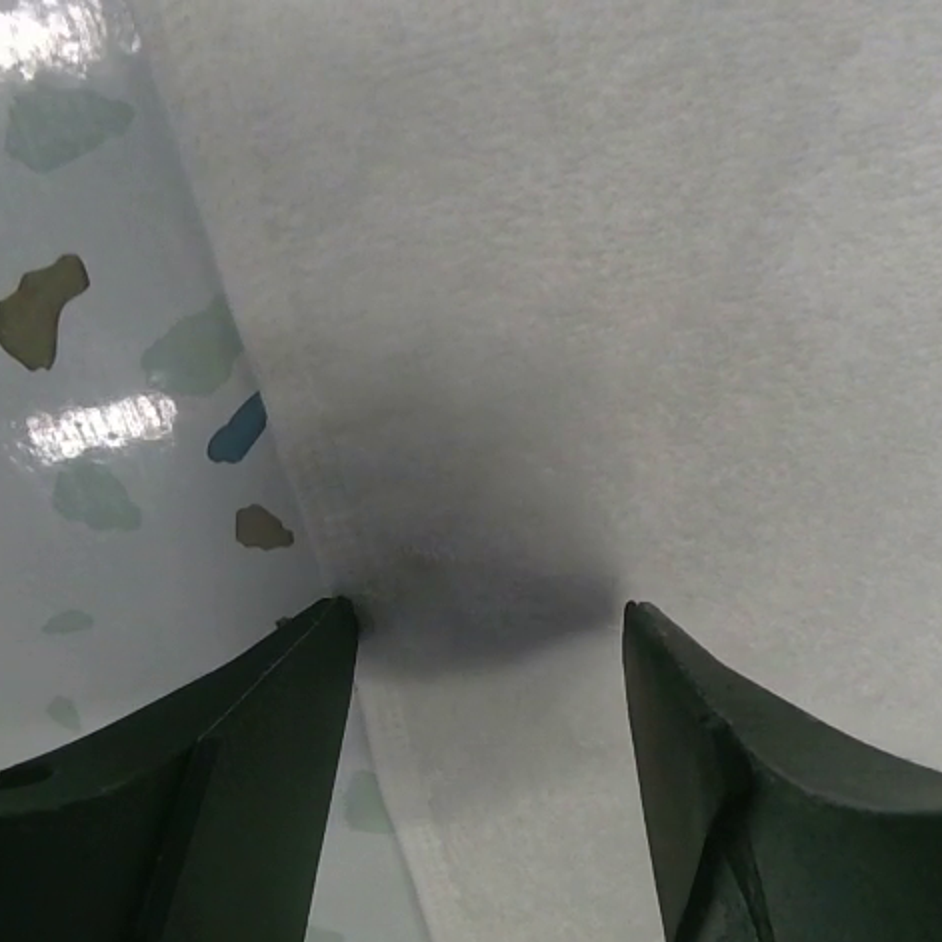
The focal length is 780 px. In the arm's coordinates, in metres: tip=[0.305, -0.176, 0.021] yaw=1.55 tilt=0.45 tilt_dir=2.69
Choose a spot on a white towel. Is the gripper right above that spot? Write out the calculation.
White towel: pixel (737, 315)
Going straight down, the gripper lands at: (478, 588)
Error right in the picture ~ 0.048 m
Error up in the picture ~ 0.054 m
Picture right, in the arm's axes = (cos(yaw), sin(yaw)) = (cos(1.55), sin(1.55)) = (0.021, 1.000)
Picture up, in the arm's axes = (-sin(yaw), cos(yaw)) = (-1.000, 0.021)
Move = error right * picture right + error up * picture up = 0.048 * (0.021, 1.000) + 0.054 * (-1.000, 0.021) = (-0.053, 0.049) m
Target = tip + move = (0.305, -0.176) + (-0.053, 0.049) = (0.252, -0.127) m
Distance to move = sqrt((-0.053)**2 + 0.049**2) = 0.072 m
Lined up (within 0.02 m)? 0.072 >= 0.02, so no
